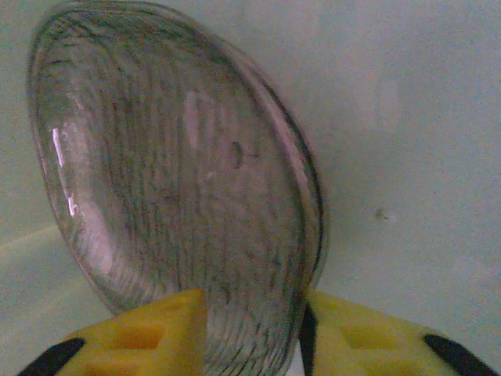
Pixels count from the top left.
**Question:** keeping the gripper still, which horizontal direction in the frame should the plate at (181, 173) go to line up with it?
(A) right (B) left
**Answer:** A

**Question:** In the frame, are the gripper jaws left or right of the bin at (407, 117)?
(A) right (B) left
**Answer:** B

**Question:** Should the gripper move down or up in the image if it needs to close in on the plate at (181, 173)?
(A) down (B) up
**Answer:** B

